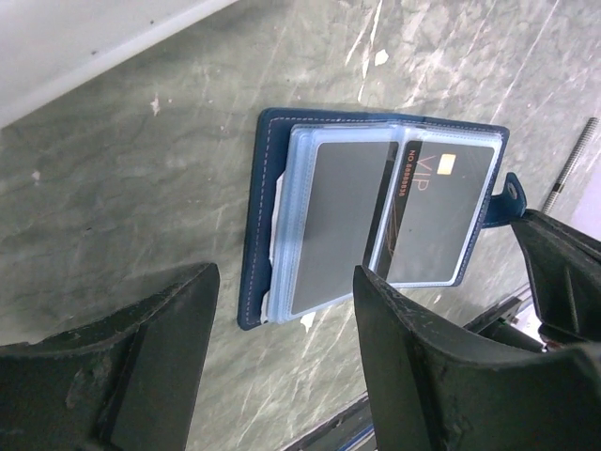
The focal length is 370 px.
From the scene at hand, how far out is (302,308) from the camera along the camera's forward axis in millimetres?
184

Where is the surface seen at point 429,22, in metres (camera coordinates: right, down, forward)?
(0.063, -0.100, 0.178)

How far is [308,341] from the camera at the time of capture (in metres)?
0.226

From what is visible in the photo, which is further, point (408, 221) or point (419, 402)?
point (408, 221)

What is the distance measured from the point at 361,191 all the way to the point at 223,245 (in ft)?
0.223

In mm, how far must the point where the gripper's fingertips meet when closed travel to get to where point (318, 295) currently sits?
42

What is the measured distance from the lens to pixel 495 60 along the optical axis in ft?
0.766

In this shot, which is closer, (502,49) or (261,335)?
(261,335)

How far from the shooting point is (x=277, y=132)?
0.141 metres

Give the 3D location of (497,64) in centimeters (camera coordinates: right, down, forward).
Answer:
(12.9, -10.7, 23.8)

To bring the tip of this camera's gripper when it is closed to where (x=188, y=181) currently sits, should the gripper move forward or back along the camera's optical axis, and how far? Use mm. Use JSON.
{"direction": "back", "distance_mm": 20}

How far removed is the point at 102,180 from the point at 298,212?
74 mm

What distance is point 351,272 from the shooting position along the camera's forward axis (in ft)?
0.643

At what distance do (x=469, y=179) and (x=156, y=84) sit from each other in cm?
17.0

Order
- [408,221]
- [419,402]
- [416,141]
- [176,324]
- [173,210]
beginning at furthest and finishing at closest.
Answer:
[408,221]
[416,141]
[173,210]
[176,324]
[419,402]

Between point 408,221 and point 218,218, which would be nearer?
point 218,218

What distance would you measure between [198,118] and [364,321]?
85 mm

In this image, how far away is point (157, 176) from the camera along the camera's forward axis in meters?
0.121

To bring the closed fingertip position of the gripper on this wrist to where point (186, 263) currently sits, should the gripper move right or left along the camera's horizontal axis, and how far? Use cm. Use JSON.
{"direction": "left", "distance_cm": 4.5}

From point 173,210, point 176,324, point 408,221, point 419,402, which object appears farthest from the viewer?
point 408,221

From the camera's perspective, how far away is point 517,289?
56.3 centimetres

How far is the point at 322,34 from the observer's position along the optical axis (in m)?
0.141

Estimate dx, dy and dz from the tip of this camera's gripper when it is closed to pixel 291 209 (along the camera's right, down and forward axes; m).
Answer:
(-0.005, -0.027, 0.004)

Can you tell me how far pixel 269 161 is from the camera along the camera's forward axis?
0.143 metres

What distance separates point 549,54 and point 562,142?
0.511ft

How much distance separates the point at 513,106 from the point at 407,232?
16.0 centimetres

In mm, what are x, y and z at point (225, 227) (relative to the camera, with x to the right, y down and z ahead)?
(-30, 0, 148)
